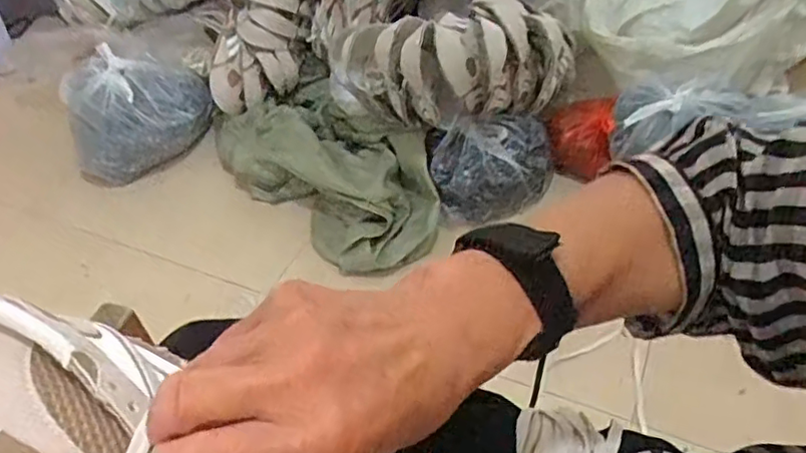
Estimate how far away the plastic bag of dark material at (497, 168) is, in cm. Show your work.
Edges: (427, 168), (553, 168)
True size ≈ 22.0 cm
Size in pixels = 553 - 427 = 126 px
Focal length ≈ 620 px
Depth = focal length * true size / size in pixels = 620 * 22.0 / 126 = 108.3 cm
